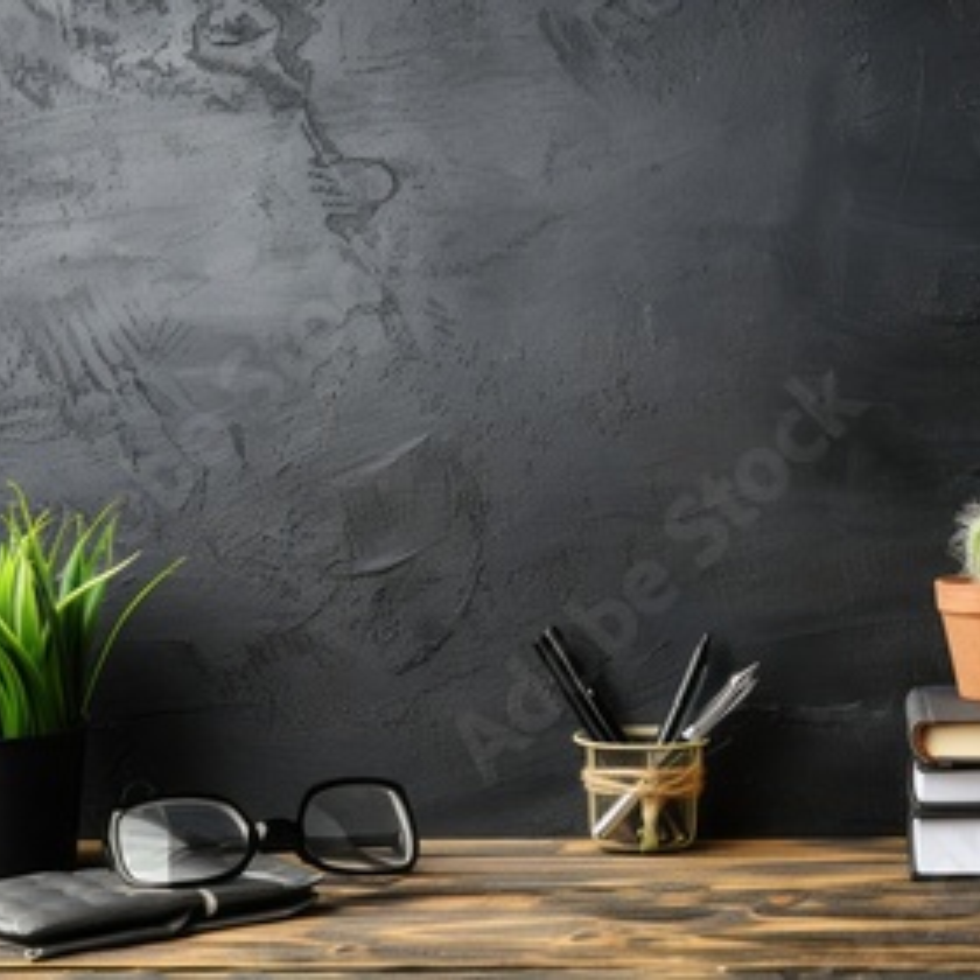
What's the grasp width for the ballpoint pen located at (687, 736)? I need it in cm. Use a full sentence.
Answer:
The width of the ballpoint pen located at (687, 736) is 1 cm.
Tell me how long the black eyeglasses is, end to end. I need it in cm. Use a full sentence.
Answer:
The estimated length of the black eyeglasses is 15 cm.
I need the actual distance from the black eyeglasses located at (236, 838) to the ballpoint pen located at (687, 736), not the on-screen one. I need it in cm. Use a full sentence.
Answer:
The direct distance between the black eyeglasses located at (236, 838) and the ballpoint pen located at (687, 736) works out to 24 cm.
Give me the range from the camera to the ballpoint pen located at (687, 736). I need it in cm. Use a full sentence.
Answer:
The distance from the camera to the ballpoint pen located at (687, 736) comes out to 135 cm.
